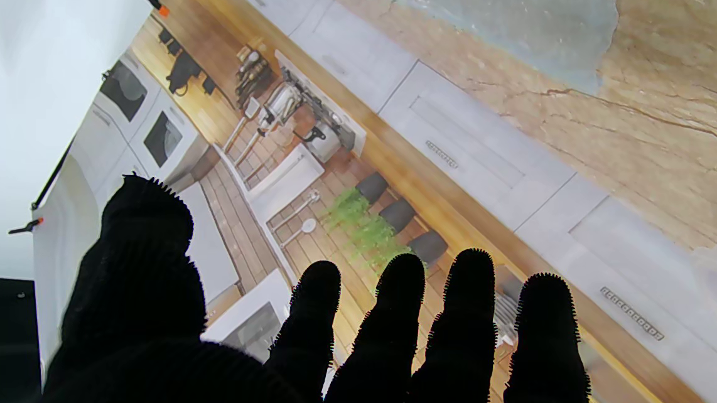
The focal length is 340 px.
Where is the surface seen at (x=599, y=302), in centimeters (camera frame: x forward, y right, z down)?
(43.5, 31.1, 13.0)

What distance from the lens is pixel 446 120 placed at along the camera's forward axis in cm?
61.7

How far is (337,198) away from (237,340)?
314 mm

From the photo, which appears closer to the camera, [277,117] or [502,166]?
[502,166]

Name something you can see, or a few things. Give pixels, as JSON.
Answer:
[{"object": "film", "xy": [518, 23]}]

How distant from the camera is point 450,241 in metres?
0.543

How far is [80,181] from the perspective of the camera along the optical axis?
111.0 centimetres

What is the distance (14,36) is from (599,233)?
5.860ft

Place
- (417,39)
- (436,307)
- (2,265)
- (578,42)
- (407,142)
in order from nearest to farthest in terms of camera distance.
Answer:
(578,42) < (436,307) < (417,39) < (407,142) < (2,265)

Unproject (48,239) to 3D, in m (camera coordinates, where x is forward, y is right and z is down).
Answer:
(1.094, -1.003, 0.123)

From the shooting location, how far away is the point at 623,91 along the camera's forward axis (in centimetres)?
27.4

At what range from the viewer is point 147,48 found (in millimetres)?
1044

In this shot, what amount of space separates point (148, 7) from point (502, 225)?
4.410 feet

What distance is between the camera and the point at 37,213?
118.7 cm

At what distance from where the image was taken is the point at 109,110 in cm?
109.6

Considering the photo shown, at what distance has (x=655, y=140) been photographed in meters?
0.288

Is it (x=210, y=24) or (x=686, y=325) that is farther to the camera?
(x=210, y=24)

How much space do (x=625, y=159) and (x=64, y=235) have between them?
54.65 inches
